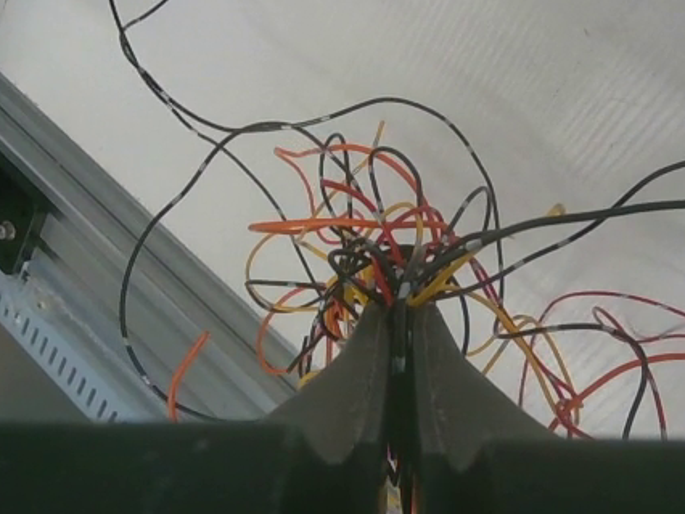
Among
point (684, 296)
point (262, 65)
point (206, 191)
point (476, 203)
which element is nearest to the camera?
point (684, 296)

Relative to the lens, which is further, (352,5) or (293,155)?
(293,155)

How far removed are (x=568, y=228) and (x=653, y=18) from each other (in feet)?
0.312

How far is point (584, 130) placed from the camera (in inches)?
10.51

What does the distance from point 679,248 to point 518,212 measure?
0.072 meters

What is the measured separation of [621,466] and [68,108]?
1.487 ft

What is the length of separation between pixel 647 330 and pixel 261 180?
217mm

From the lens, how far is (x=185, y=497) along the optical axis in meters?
0.033

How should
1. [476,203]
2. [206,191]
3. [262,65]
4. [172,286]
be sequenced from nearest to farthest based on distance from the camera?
[476,203]
[262,65]
[206,191]
[172,286]

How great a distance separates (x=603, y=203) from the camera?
10.56 inches

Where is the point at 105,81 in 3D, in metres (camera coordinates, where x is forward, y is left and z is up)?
(0.406, 0.147, 0.110)

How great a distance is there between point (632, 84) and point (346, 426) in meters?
0.234

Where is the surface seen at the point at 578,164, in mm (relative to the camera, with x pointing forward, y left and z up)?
(271, -105, 41)

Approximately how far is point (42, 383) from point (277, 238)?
0.253 meters

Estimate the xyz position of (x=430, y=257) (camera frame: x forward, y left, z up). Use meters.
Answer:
(0.155, -0.022, 0.000)

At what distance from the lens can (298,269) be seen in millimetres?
357

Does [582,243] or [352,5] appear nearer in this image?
[582,243]

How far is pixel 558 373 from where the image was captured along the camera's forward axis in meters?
0.292

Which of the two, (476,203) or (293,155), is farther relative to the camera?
(293,155)

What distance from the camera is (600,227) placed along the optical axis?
0.271m

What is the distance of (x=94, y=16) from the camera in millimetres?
401

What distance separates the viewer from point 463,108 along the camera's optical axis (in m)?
0.293

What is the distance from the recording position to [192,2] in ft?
1.185
